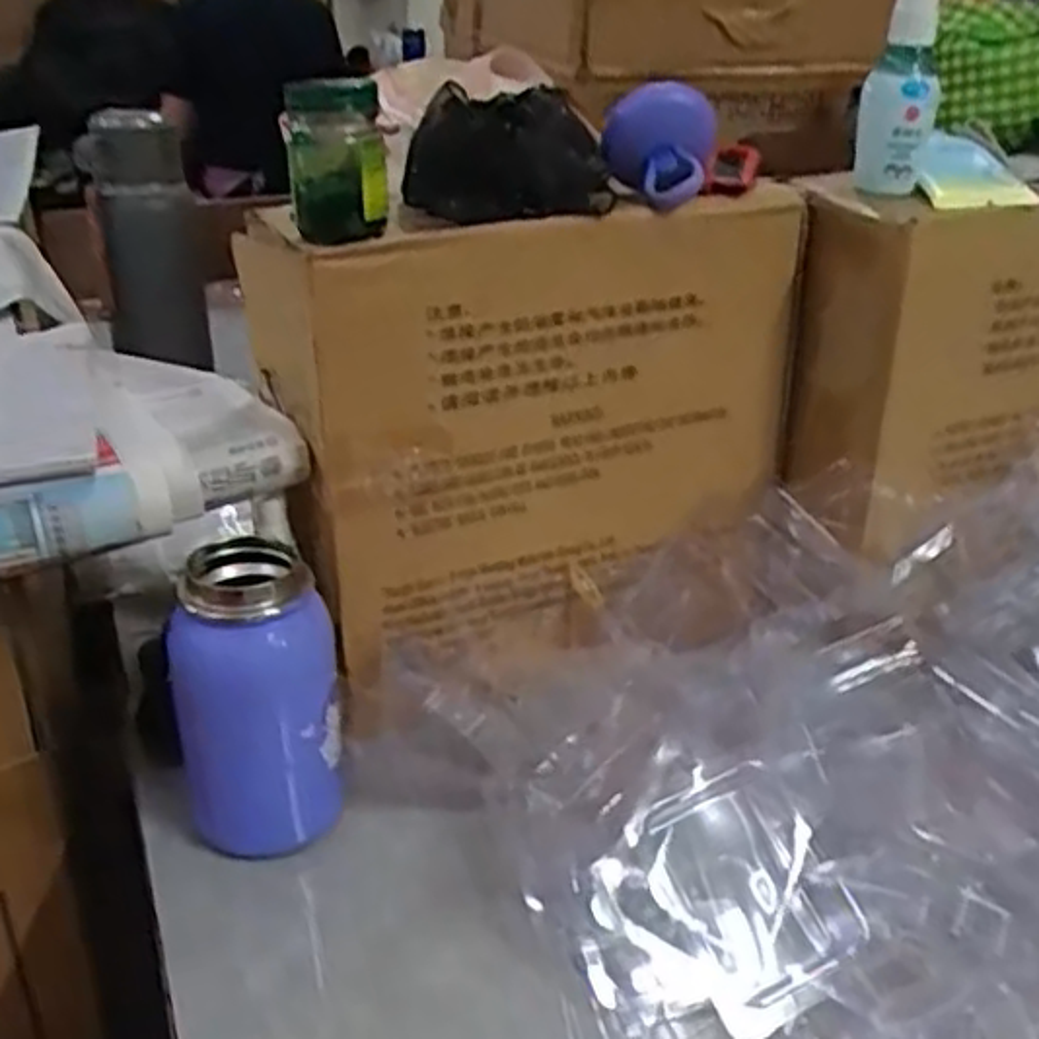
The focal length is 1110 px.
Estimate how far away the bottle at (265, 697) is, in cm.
52.4
